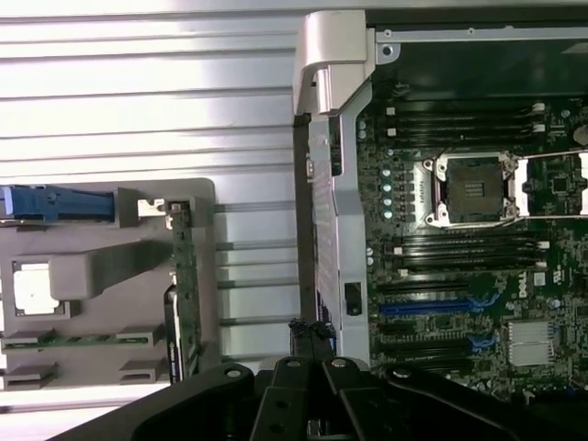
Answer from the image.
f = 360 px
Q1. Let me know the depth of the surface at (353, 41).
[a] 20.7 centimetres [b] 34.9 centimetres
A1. a

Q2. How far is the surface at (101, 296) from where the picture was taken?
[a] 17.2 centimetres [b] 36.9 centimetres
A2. b

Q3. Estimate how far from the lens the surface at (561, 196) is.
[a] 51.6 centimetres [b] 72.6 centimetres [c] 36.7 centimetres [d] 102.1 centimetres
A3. c

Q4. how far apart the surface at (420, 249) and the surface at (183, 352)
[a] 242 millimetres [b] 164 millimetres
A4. a

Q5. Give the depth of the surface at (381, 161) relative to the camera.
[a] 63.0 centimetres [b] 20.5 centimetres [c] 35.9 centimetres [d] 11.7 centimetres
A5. c

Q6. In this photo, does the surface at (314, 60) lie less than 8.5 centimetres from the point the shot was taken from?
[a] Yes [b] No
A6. b

